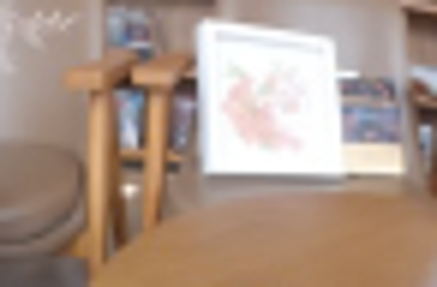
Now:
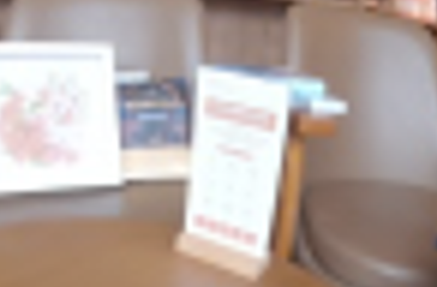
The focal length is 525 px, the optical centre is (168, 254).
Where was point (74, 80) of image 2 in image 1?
[298, 70]
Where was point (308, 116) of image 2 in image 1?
out of view
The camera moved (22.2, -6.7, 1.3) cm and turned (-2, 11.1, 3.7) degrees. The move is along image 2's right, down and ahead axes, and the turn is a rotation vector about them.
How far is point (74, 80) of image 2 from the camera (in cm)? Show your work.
Same point in image 1: (298, 70)
Lens distortion: too large to triangulate
Depth by eye ≈ 96.2 cm
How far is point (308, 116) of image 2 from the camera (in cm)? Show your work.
Same point in image 1: out of view, so can't triangulate
Depth by eye ≈ 81.0 cm
